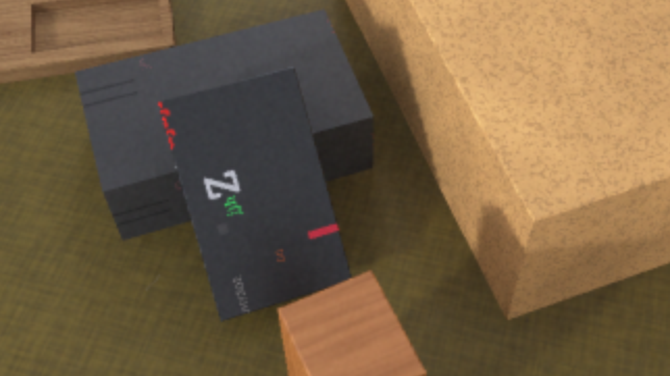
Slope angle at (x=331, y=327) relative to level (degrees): 0°
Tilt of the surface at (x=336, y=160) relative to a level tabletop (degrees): 90°
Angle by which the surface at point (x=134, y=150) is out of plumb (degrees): 90°
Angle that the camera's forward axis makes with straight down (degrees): 34°
